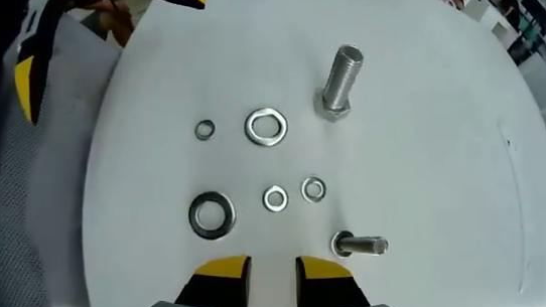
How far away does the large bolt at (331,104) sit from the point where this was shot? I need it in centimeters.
16.2 cm
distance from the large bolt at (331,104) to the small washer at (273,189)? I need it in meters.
0.083 m
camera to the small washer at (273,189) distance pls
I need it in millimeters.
157 mm
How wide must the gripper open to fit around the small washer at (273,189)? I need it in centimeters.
1.8 cm
